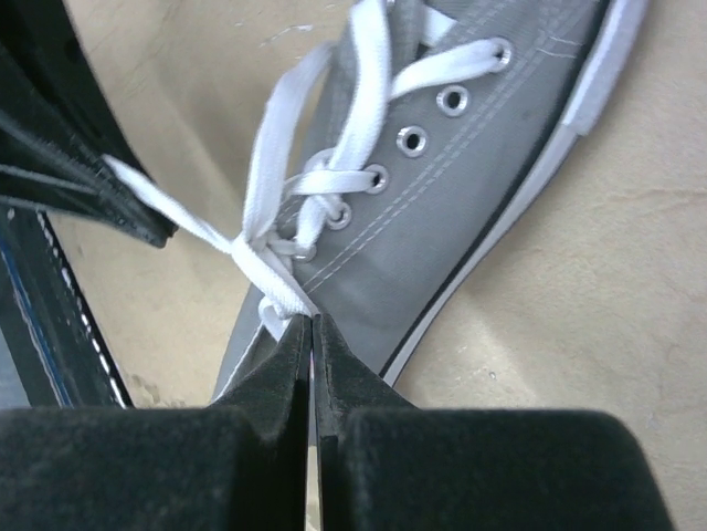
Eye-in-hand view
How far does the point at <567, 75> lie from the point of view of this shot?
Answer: 14.4cm.
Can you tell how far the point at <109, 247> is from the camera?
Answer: 30.7cm.
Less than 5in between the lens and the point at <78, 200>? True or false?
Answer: False.
